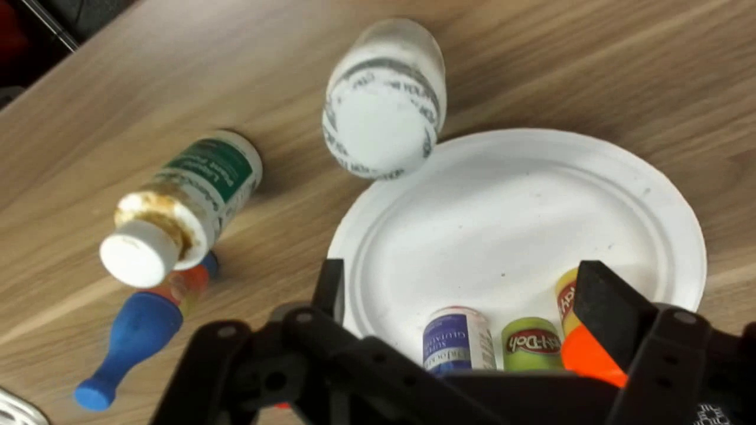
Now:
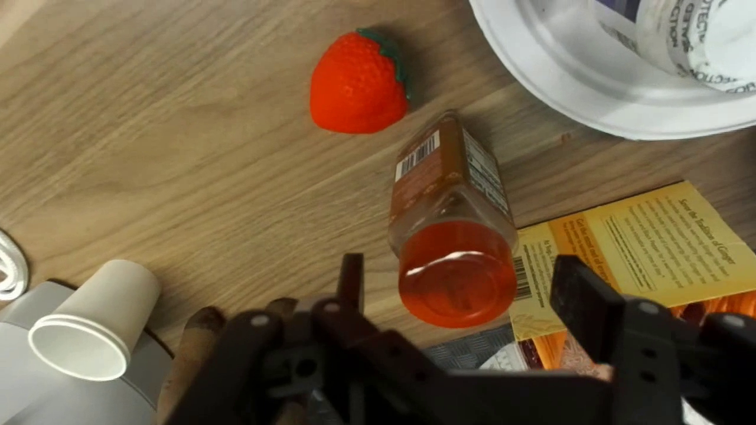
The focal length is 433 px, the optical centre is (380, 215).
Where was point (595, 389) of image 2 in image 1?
on the gripper
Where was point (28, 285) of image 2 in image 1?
out of view
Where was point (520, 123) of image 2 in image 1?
hidden
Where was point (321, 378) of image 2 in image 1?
on the gripper
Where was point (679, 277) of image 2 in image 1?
out of view
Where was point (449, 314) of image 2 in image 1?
out of view
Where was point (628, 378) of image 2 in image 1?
on the gripper
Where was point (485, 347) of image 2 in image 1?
out of view
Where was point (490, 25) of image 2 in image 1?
hidden
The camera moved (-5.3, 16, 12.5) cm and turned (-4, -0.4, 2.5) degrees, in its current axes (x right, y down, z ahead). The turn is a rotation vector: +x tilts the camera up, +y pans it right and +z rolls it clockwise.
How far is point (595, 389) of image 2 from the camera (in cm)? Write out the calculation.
Same point in image 1: it moves with the camera, so can't triangulate
Depth ≈ 9.1 cm
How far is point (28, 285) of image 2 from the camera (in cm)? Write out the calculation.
Same point in image 1: out of view, so can't triangulate
Depth ≈ 34.8 cm
